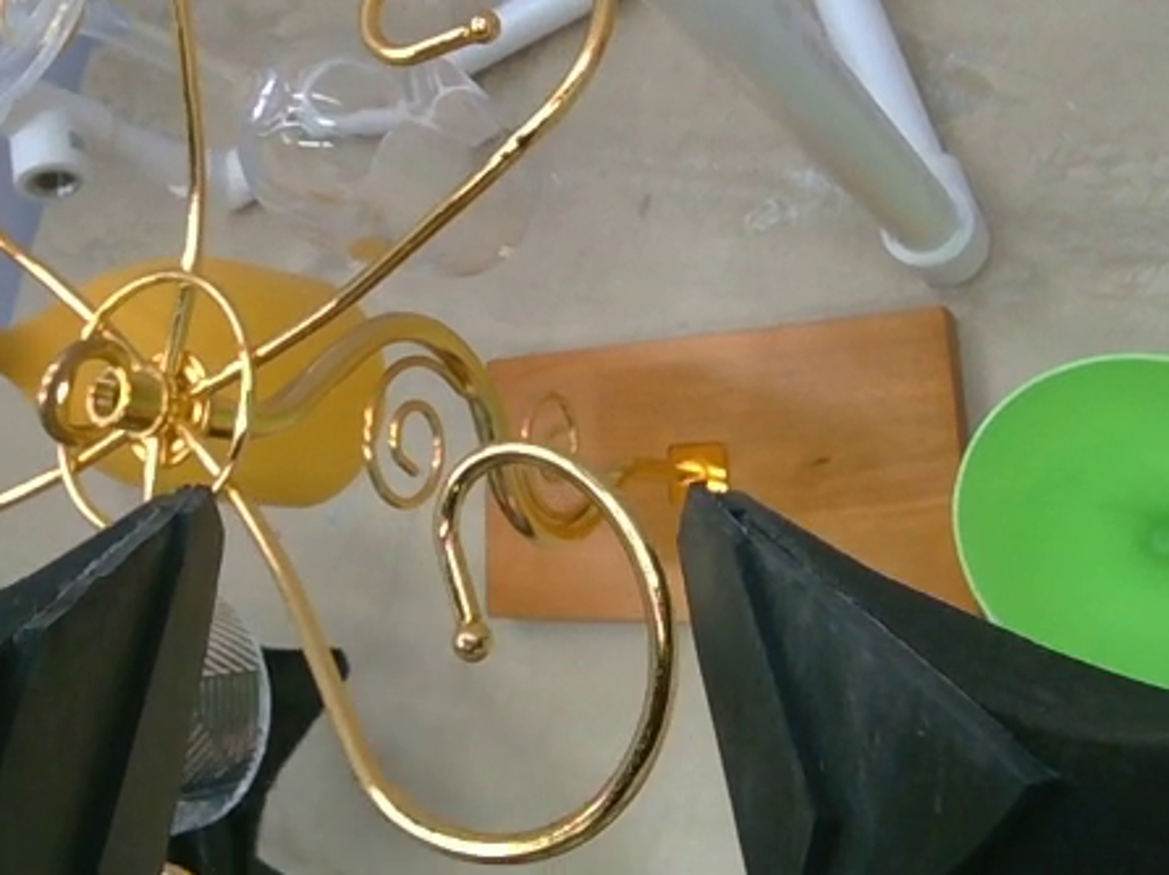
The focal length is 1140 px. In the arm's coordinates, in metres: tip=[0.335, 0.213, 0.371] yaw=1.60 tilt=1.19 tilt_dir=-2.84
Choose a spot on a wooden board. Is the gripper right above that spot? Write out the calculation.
Wooden board: pixel (826, 399)
Spot straight below the gripper: (986, 566)
Gap right in the picture ≈ -0.048 m
Gap up in the picture ≈ 0.066 m
Picture right, in the arm's axes = (cos(yaw), sin(yaw)) = (cos(1.60), sin(1.60)) = (-0.029, 1.000)
Picture up, in the arm's axes = (-sin(yaw), cos(yaw)) = (-1.000, -0.029)
Move = gap right · picture right + gap up · picture up = -0.048 · (-0.029, 1.000) + 0.066 · (-1.000, -0.029) = (-0.065, -0.050) m
Target = tip + move = (0.335, 0.213) + (-0.065, -0.050) = (0.270, 0.163) m
Length of the move = √((-0.065)² + (-0.050)²) = 0.082 m
Lined up (within 0.02 m)? 0.082 ≥ 0.02, so no
